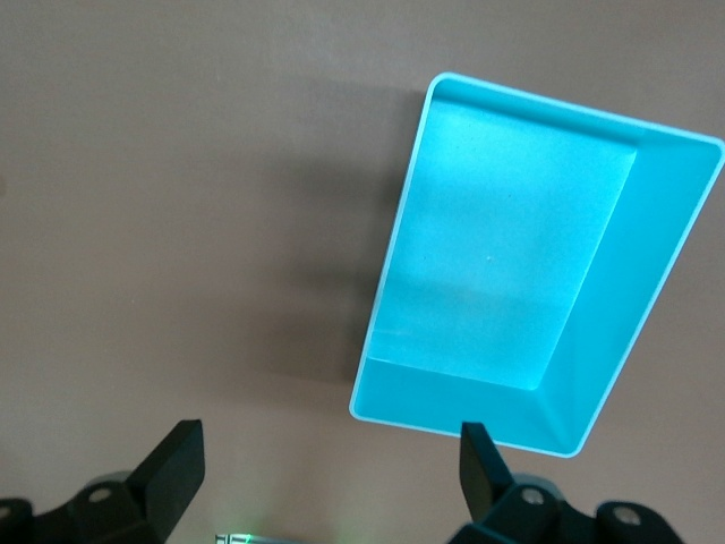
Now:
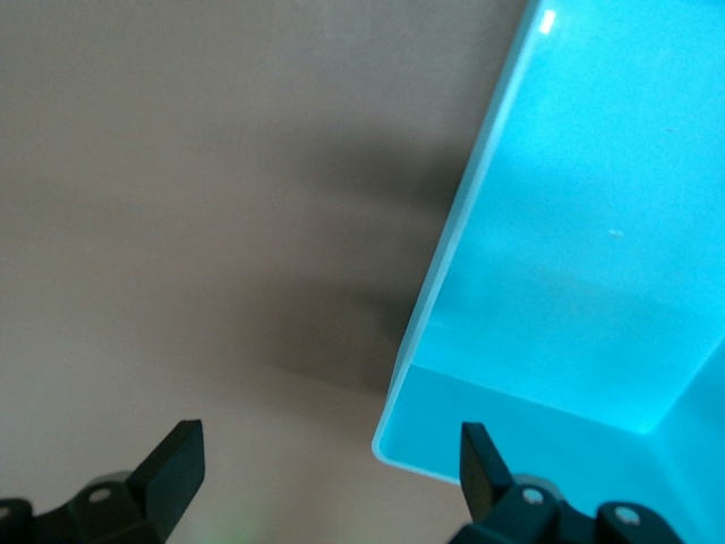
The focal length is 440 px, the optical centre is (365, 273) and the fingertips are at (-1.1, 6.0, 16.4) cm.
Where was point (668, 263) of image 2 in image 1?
[527, 275]
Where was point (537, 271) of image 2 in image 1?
[445, 287]
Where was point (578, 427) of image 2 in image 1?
[488, 390]
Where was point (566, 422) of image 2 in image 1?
[481, 388]
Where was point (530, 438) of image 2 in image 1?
[457, 399]
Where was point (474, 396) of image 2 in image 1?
[417, 376]
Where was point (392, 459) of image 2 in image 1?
[366, 416]
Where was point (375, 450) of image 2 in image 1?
[352, 411]
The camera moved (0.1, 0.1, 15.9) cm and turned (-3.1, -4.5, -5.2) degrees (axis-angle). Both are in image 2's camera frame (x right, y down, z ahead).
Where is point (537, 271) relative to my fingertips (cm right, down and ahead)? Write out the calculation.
In image 1: (445, 287)
Lens distortion: small
Without the rotation = (445, 287) rotated by (3.1, 4.5, 5.2) degrees = (481, 272)
Parallax in x = 481 - 537 = -56 px
Pixels from centre = 481 - 365 = 116 px
Depth = (focal length * move right - pixels from centre * move ahead) / parallax = (440 * 0.1 - 116 * 15.9) / (-56) = (44 - 1844.4) / (-56) = -1800.4 / (-56) = 32.1 cm
Right of the camera = (x - centre x) * depth / focal length = (537 - 365) * 32.1 / 440 = 12.5 cm
Down from the camera = (y - centre y) * depth / focal length = (271 - 273) * 32.1 / 440 = -0.1 cm
Offset = (right, down, depth) - fingertips = (12.5, -0.1, 32.1) - (-1.1, 6.0, 16.4) = (13.6, -6.1, 15.7) cm
Between the fingers? no
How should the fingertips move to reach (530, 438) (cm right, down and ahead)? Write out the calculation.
In image 1: (457, 399)
Lens distortion: small
Without the rotation = (457, 399) rotated by (3.1, 4.5, 5.2) degrees = (481, 385)
Parallax in y = 385 - 438 = -53 px
Pixels from centre = 385 - 273 = 112 px
Depth = (focal length * move down - pixels from centre * move ahead) / parallax = (440 * 0.1 - 112 * 15.9) / (-53) = (44 - 1780.8) / (-53) = -1736.8 / (-53) = 32.8 cm
Right of the camera = (x - centre x) * depth / focal length = (530 - 365) * 32.8 / 440 = 12.3 cm
Down from the camera = (y - centre y) * depth / focal length = (438 - 273) * 32.8 / 440 = 12.3 cm
Offset = (right, down, depth) - fingertips = (12.3, 12.3, 32.8) - (-1.1, 6.0, 16.4) = (13.4, 6.3, 16.4) cm
Between the fingers? no
